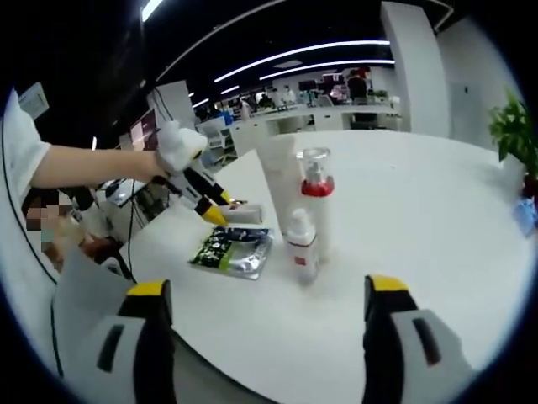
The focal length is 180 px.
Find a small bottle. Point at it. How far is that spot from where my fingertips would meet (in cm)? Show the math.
Where the fingertips would meet: at (281, 273), depth ≈ 12.8 cm
Small bottle: at (301, 239), depth ≈ 19.0 cm
Ahead = object depth − fingertip depth = 19.0 − 12.8 = 6.2 cm
Right of the fingertips ≈ 2.6 cm
Down from the fingertips ≈ -1.3 cm
Distance = √(ahead² + right² + down²) = √(6.2² + 2.6² + (-1.3)²) = 6.8 cm
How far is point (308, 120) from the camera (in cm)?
441.4
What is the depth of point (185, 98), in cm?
390.3
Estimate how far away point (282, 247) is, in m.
0.307
